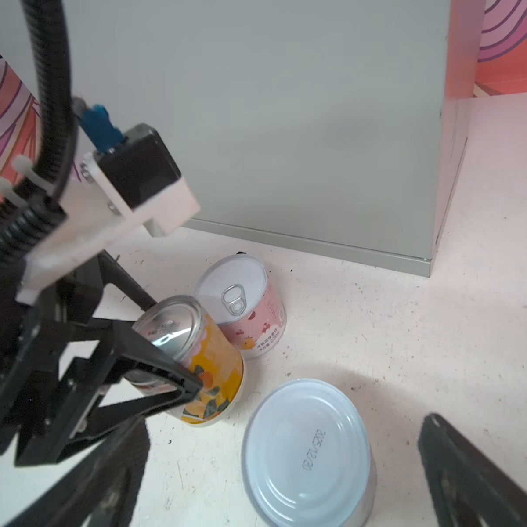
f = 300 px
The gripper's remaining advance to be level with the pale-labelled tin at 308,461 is four centimetres.
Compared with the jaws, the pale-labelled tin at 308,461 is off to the right.
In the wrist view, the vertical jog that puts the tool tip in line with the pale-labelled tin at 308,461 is eight centimetres down.
